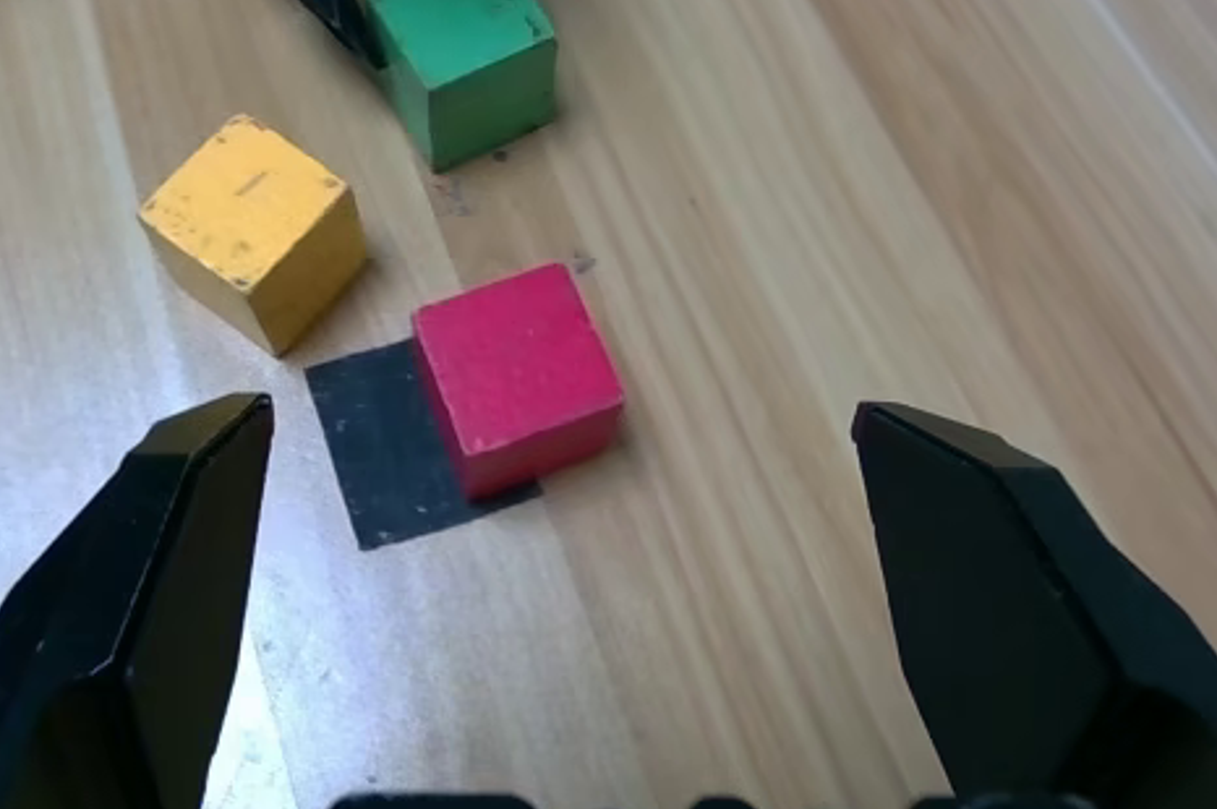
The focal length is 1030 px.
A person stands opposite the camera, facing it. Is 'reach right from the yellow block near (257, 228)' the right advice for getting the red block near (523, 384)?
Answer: No.
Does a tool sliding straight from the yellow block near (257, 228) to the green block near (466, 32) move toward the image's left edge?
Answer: No.
